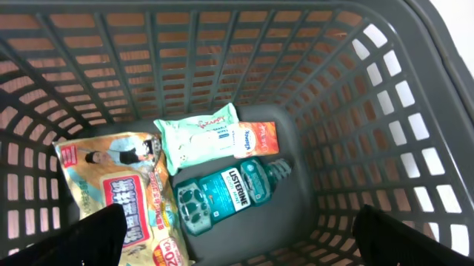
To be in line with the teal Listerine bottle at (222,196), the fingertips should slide 0.9 in to the left.
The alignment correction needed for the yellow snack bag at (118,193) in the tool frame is 5.8 in to the left and 4.8 in down.
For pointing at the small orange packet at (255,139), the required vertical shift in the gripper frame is down.
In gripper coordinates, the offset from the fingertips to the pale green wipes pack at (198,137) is 2.3 in to the left, 3.5 in down and 9.7 in forward.
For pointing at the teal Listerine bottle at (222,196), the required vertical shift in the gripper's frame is down.
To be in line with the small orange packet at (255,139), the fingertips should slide 1.0 in to the right.
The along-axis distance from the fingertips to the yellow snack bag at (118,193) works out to 6.3 in.
